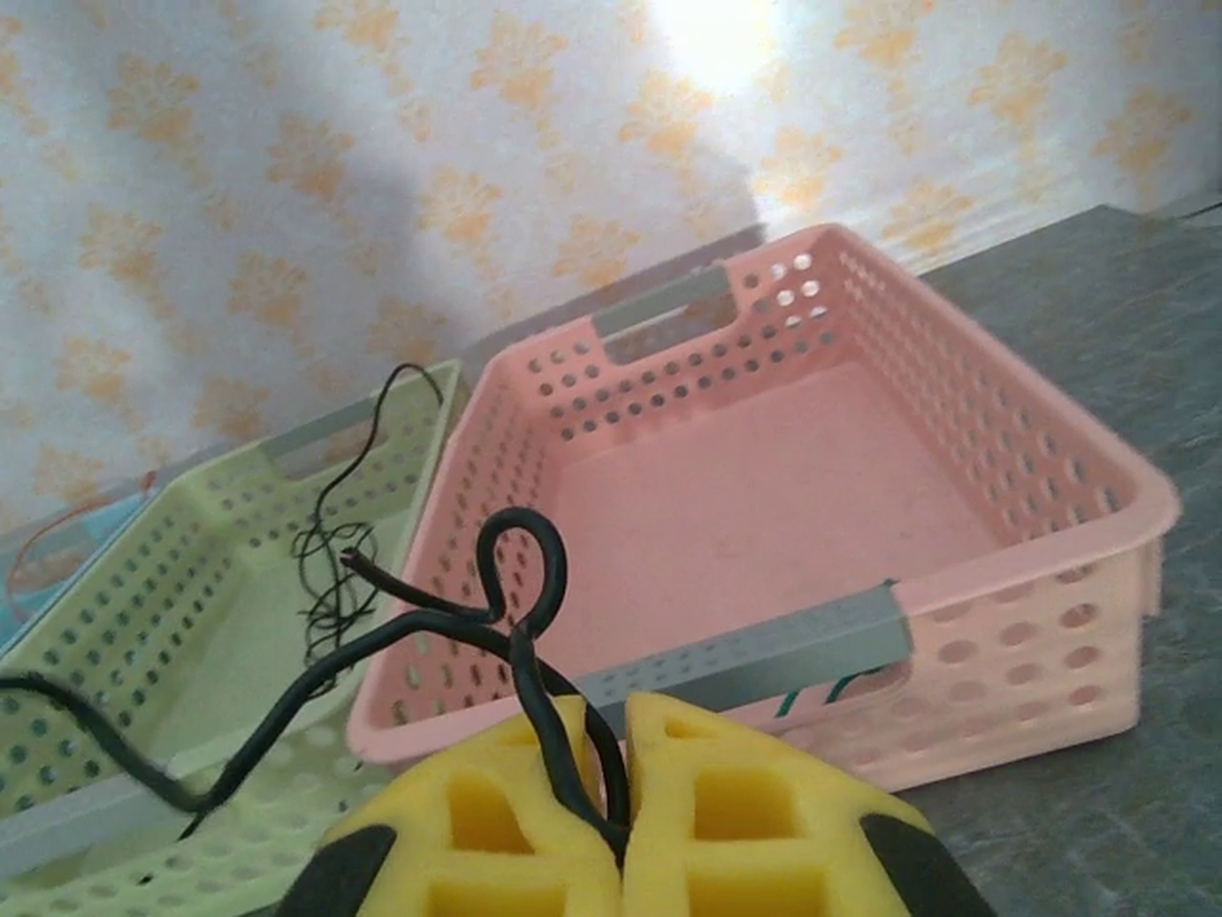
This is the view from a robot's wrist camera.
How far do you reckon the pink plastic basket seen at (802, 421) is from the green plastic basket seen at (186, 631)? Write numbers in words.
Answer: Three hundred seventy-three millimetres
